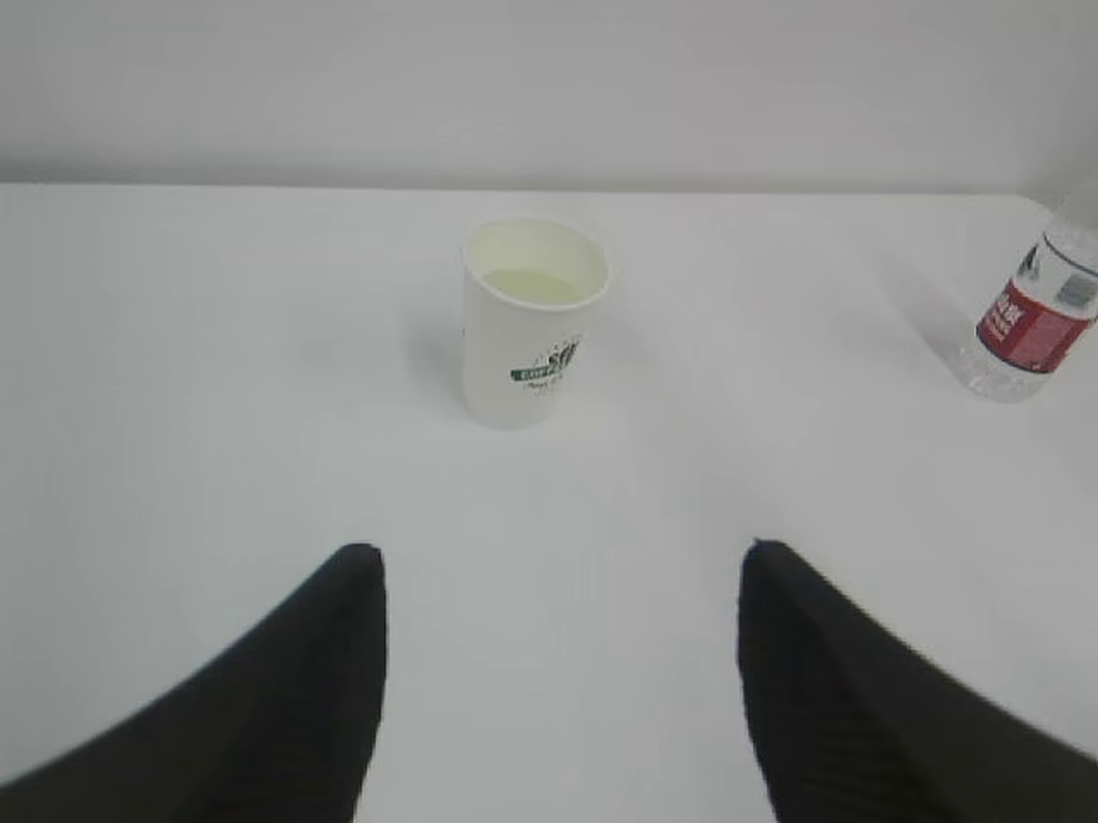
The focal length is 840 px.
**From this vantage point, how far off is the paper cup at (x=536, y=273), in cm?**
51

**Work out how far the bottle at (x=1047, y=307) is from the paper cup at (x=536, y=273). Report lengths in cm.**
35

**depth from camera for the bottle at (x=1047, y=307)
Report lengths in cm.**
57

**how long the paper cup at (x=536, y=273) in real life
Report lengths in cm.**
12

